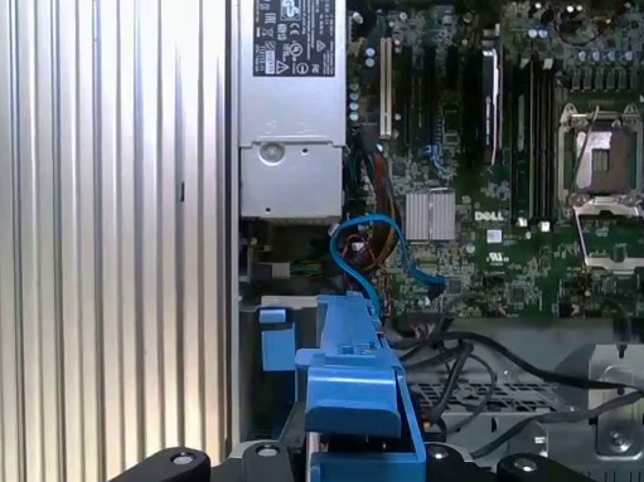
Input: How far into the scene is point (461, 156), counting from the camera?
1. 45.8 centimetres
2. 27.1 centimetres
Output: 1.
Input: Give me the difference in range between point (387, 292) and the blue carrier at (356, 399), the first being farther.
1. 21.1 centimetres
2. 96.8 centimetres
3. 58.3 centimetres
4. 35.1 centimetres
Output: 4.
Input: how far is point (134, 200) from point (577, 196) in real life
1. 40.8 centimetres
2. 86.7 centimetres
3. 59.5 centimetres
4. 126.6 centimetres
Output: 1.
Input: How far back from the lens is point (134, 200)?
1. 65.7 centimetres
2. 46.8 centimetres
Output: 2.
